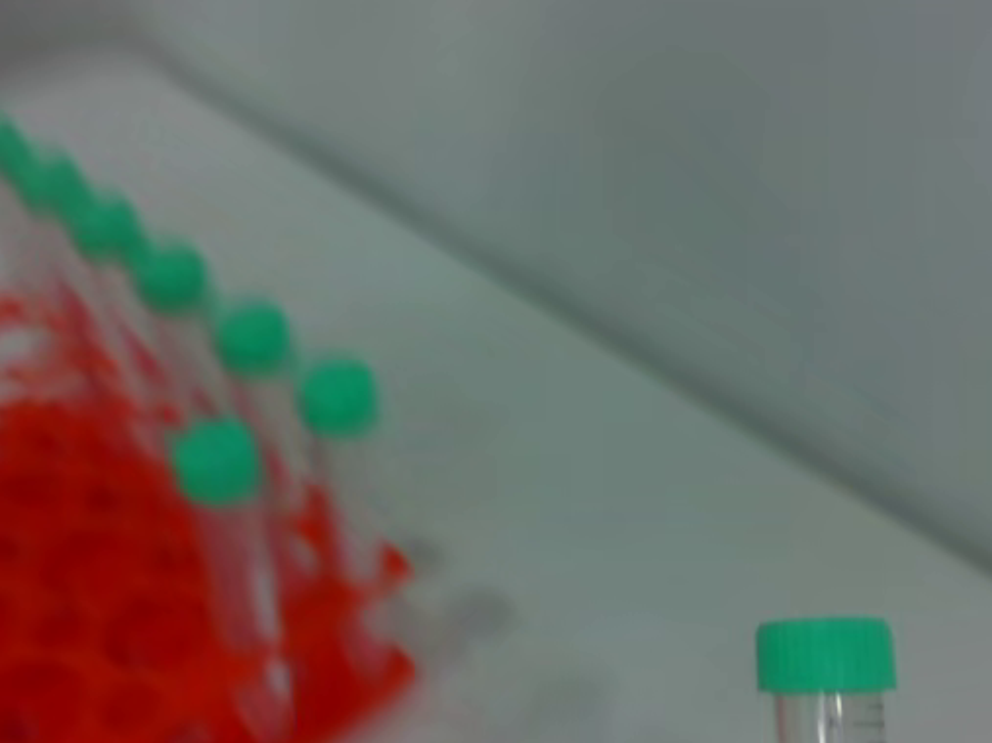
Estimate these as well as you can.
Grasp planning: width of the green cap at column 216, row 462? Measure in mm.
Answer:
20 millimetres.
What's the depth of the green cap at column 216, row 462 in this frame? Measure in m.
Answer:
0.286 metres.
